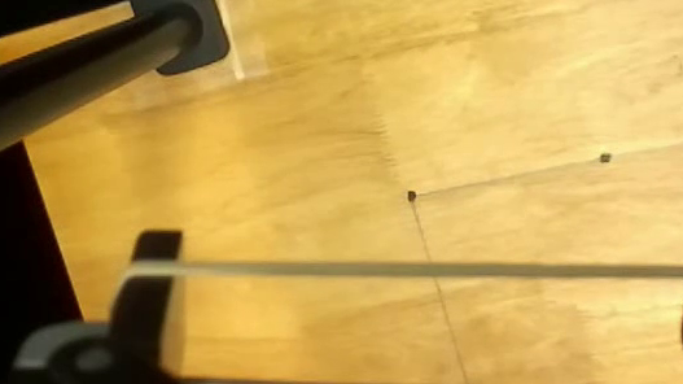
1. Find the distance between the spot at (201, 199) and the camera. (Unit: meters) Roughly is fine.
Roughly 0.56 meters from the viewpoint.
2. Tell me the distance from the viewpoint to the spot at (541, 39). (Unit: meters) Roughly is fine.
It's 0.49 meters away.
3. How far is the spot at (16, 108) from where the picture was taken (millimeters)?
Roughly 329 millimeters from the viewpoint.
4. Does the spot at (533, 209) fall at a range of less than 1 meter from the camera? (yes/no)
Yes
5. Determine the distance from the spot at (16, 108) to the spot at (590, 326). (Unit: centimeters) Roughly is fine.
About 34 centimeters.
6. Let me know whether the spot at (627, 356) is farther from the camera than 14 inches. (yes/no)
Yes
